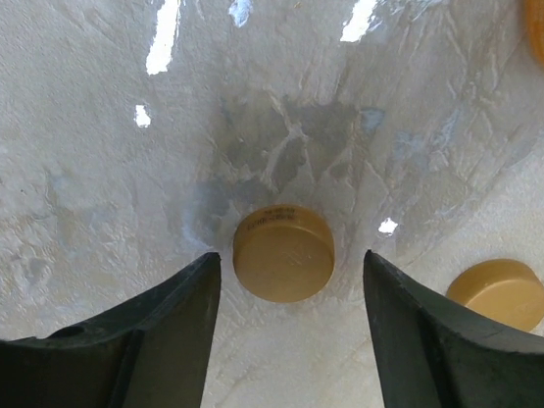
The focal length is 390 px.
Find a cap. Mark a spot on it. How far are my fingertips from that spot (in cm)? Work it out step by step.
Where the fingertips would meet: at (290, 260), depth ≈ 14.9 cm
Cap: at (282, 242), depth ≈ 14.3 cm
Forward = object depth - fingertip depth = 14.3 - 14.9 = -0.6 cm
Right of the fingertips ≈ -0.3 cm
Down from the fingertips ≈ -0.7 cm
Distance = sqrt(forward^2 + right^2 + down^2) = sqrt((-0.6)^2 + (-0.3)^2 + (-0.7)^2) = 1.0 cm
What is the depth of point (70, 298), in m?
0.169
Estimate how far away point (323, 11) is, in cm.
11.5
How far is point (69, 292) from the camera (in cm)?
16.7
